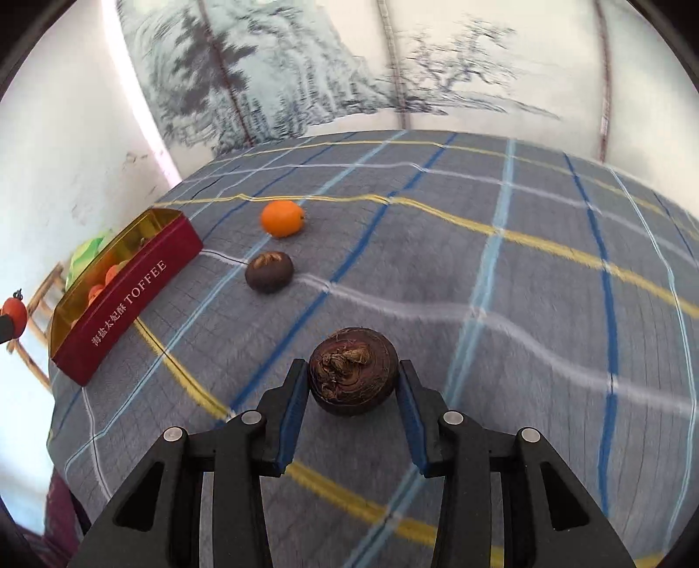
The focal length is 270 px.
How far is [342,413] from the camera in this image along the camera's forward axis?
0.110m

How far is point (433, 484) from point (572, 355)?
0.107m

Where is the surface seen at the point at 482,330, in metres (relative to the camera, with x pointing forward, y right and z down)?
(0.142, 0.076, 0.020)

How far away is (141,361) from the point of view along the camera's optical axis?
17.8cm

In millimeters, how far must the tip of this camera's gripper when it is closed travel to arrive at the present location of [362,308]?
51

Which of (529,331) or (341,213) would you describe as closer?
(529,331)

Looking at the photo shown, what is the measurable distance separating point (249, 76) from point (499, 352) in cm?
86.9

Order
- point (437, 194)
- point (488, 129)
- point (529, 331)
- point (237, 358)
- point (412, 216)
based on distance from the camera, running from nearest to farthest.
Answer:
point (529, 331) < point (237, 358) < point (412, 216) < point (437, 194) < point (488, 129)

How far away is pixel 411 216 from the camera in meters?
0.229

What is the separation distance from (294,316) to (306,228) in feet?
0.359

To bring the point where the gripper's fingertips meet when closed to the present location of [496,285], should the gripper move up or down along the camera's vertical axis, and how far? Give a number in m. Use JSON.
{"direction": "up", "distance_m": 0.044}

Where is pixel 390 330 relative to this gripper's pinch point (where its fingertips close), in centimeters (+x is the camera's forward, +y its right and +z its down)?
(2.7, 2.3, -1.6)

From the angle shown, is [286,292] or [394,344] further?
[286,292]

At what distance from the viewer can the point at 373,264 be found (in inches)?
7.76

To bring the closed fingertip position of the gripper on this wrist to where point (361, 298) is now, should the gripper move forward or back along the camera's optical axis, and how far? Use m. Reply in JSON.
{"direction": "forward", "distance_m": 0.048}

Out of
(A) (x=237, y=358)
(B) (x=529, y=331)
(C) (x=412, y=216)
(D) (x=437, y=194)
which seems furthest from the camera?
(D) (x=437, y=194)

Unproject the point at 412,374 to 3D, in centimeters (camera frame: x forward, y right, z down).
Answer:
(10.6, 2.5, 3.2)

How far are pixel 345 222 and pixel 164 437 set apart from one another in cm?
22.2

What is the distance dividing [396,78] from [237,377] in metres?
0.671

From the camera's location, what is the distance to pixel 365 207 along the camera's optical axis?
255 millimetres

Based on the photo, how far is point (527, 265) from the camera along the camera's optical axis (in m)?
0.167

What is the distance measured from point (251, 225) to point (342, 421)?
0.791ft

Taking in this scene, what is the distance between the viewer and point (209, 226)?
317mm

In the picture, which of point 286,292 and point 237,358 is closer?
point 237,358

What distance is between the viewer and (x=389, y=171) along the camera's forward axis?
312 mm

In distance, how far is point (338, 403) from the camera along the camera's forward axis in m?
0.107

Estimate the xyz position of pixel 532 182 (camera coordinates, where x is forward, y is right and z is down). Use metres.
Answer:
(0.249, 0.220, -0.137)
